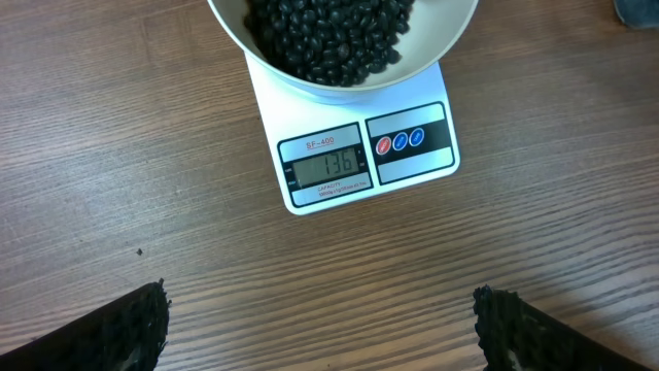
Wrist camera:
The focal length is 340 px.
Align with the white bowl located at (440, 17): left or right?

right

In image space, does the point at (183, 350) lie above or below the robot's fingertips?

below

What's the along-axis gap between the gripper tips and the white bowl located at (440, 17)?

179 mm

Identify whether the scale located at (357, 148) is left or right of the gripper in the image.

right

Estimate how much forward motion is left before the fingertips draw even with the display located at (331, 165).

180 mm

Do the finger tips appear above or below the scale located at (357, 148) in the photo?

below

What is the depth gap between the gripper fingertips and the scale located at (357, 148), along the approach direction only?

187 mm

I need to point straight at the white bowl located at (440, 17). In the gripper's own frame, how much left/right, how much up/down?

right 73 mm, up 76 mm

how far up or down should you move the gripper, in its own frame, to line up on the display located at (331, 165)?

down 32 mm

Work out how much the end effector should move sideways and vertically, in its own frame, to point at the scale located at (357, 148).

right 22 mm, down 20 mm

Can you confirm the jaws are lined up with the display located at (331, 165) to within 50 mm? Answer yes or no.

yes

